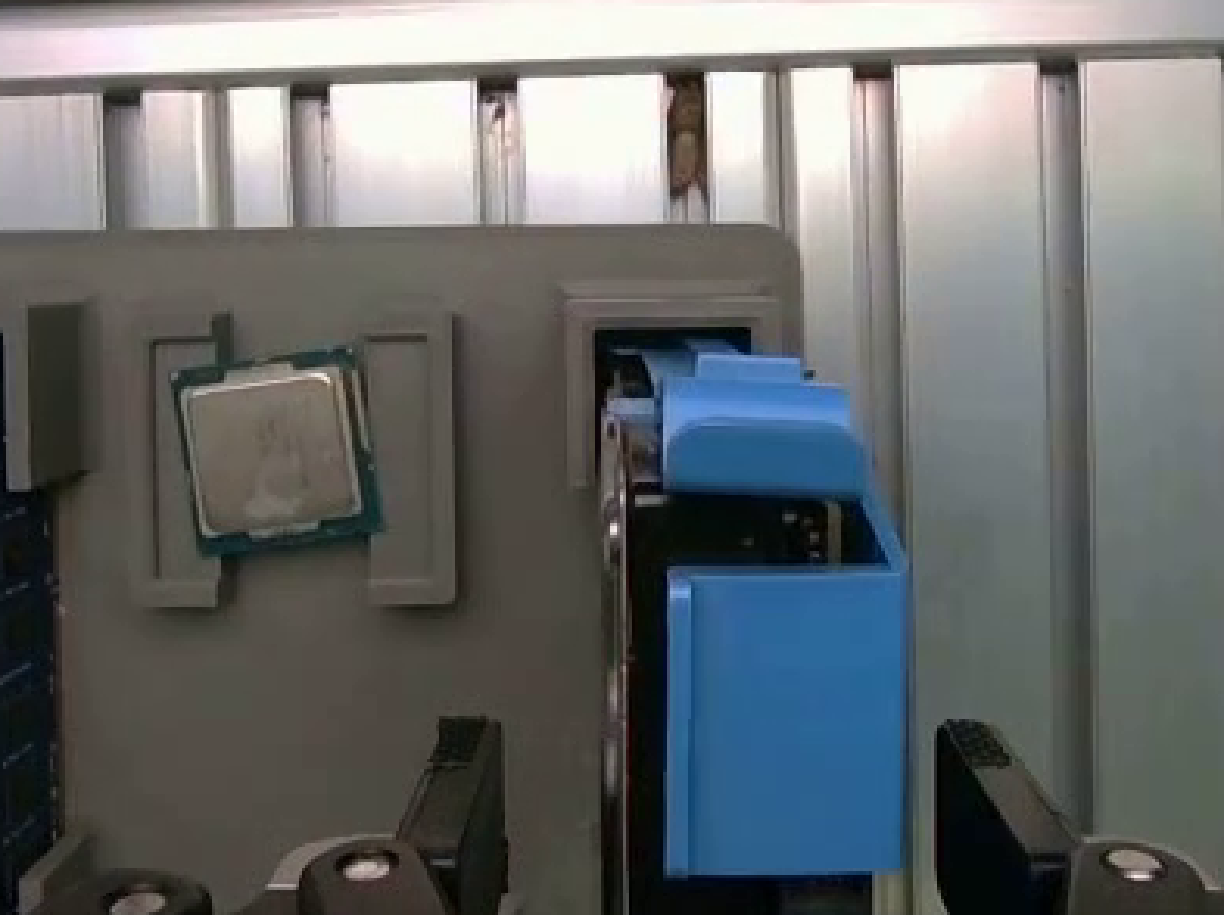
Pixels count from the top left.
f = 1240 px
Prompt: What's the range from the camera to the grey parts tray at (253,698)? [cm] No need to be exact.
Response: about 26 cm

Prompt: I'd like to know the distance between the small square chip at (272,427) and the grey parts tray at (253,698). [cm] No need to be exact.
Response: about 6 cm

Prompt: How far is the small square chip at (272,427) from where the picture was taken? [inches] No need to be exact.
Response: about 10 in

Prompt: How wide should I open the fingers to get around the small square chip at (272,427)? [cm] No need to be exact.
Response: about 4 cm

